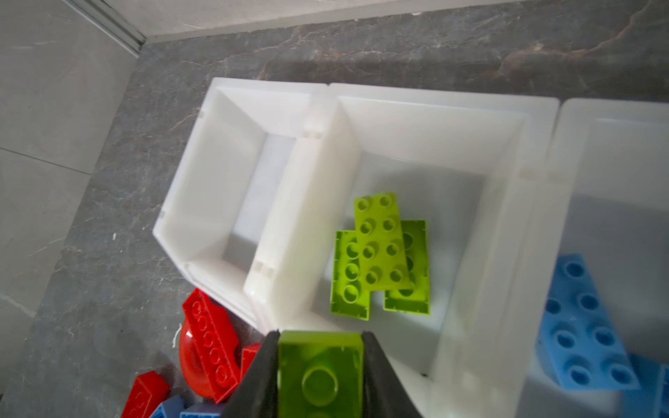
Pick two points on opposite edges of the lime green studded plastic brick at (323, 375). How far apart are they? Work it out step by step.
True size ≈ 2.6 cm
Opposite edges: (277, 374), (362, 376)
Apparent size = √((362 - 277)² + (376 - 374)²) = 85 px
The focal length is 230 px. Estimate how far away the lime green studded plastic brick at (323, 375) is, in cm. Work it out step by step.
Depth = focal length × true size / apparent size = 230 × 2.6 / 85 = 7.0 cm
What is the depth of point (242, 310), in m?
0.194
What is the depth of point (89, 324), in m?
0.344
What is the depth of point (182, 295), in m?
0.279
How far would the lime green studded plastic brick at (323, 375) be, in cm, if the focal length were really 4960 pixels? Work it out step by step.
Depth = focal length × true size / apparent size = 4960 × 2.6 / 85 = 151.7 cm
